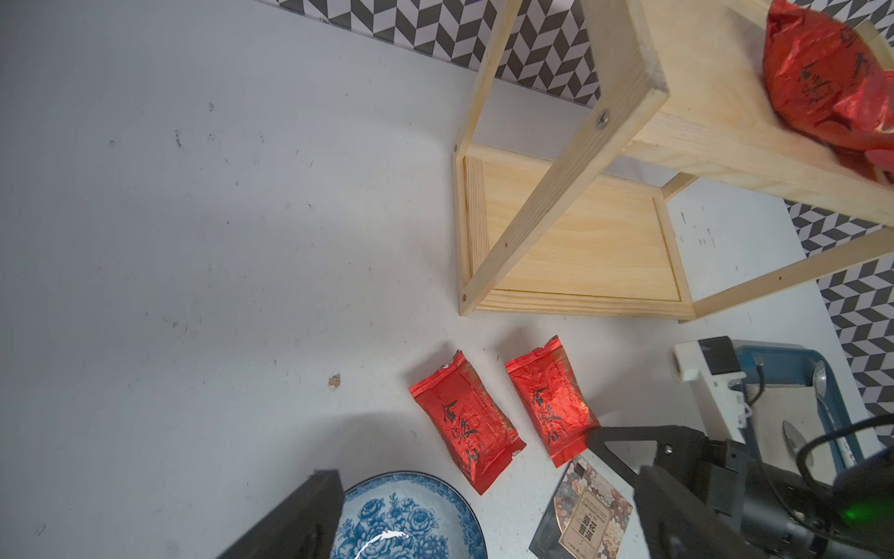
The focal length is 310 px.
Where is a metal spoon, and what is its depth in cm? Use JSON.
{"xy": [821, 383], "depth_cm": 45.8}
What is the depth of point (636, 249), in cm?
39.6
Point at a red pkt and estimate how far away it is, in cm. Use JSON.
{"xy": [479, 435], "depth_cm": 25.8}
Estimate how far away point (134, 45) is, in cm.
28.3
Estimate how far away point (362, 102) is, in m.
0.35
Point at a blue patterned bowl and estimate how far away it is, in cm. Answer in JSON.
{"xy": [408, 517], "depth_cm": 23.6}
